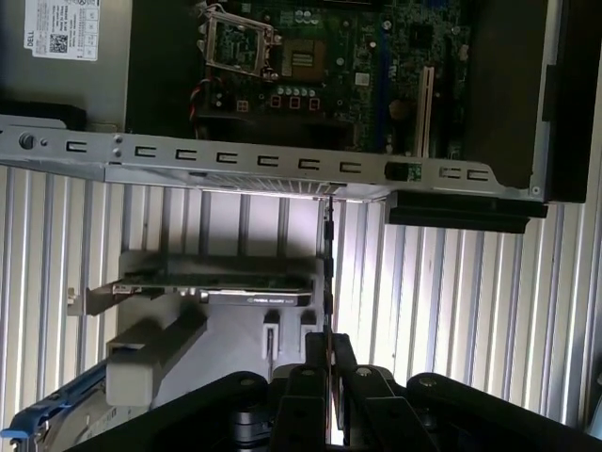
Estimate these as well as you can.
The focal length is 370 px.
Operator: How much more distant than the big green card at pixel column 217, row 280 is point column 243, row 271? Answer in centimetres. No need to be exact.
Robot: 5cm.
Operator: Taking depth into account, what's the distance between the big green card at pixel column 217, row 280 and the motherboard at pixel column 320, row 67? Answer in centimetres. No need to be exact.
Robot: 22cm.
Operator: What is the distance between the camera and point column 301, row 222? Answer in centimetres. No need to be exact.
Robot: 37cm.
Operator: Point column 85, row 109 further away than the motherboard at pixel column 320, row 67?
Robot: Nope.
Operator: Could you estimate how far point column 438, row 97 is from the camera? Answer in centimetres. No need to be exact.
Robot: 35cm.
